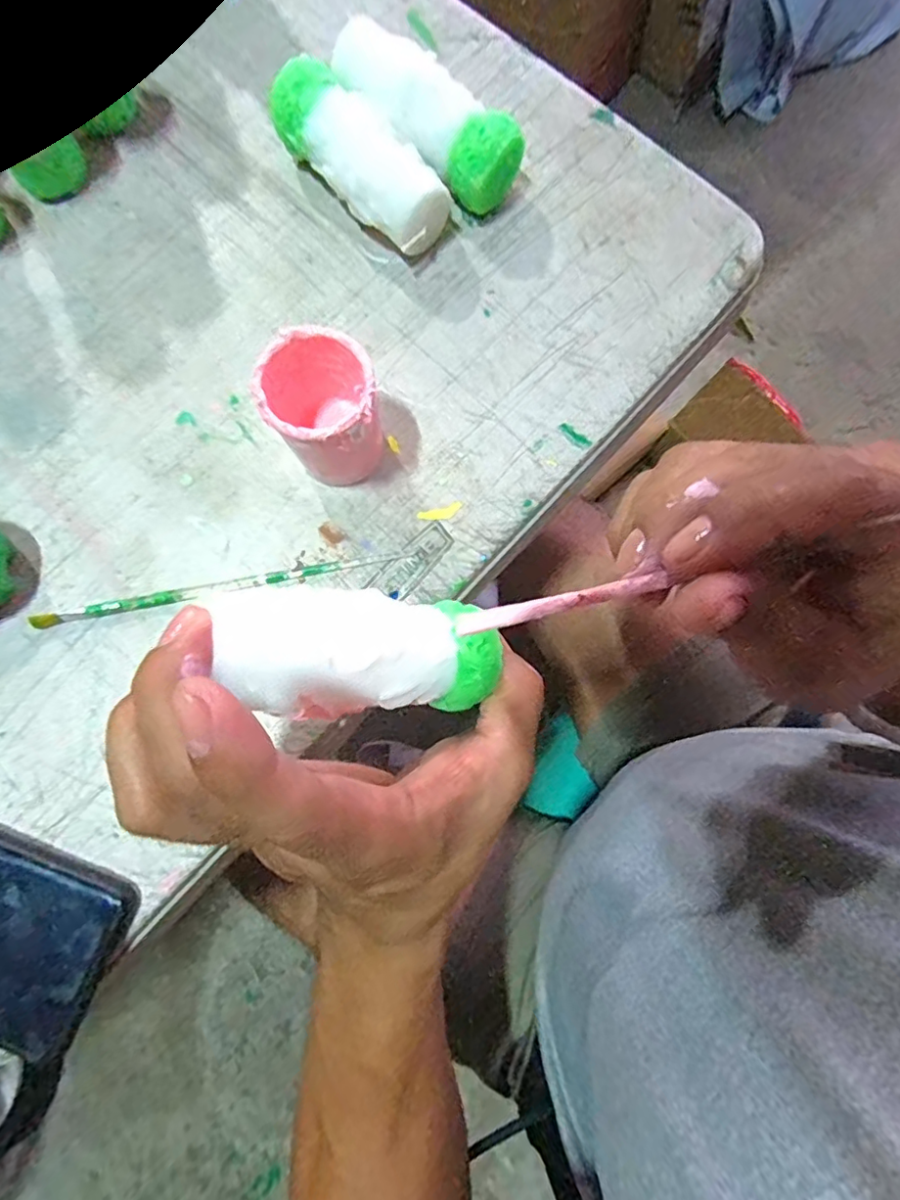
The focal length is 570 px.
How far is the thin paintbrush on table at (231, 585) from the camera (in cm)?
28.6
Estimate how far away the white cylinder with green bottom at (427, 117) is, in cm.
31.1
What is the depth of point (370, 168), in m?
0.288
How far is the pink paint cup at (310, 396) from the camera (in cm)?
27.0
